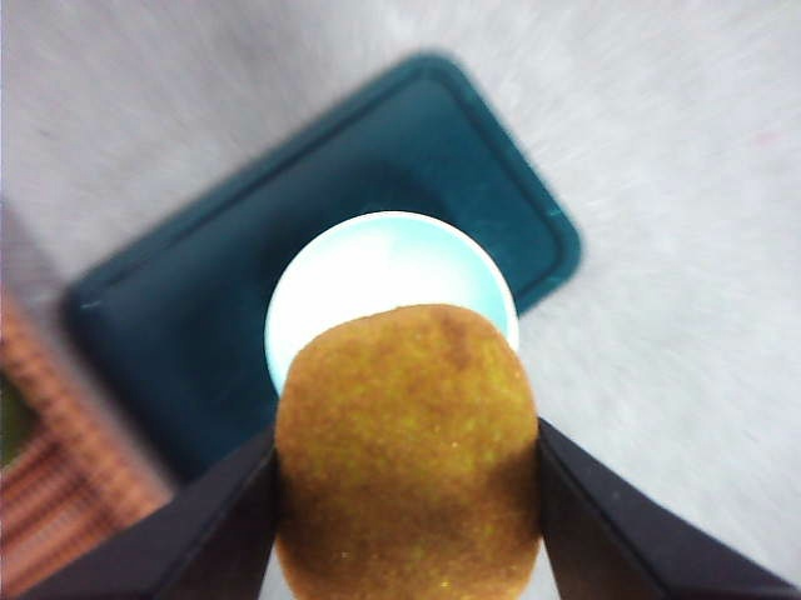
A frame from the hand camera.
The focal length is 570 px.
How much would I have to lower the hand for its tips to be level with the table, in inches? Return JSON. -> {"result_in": 8.4}
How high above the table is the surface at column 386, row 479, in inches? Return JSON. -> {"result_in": 9.4}
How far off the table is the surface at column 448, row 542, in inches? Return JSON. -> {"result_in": 9.5}
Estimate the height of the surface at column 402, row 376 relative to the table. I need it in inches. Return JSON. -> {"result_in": 9.3}
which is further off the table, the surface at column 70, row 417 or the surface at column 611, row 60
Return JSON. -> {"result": "surface at column 70, row 417"}
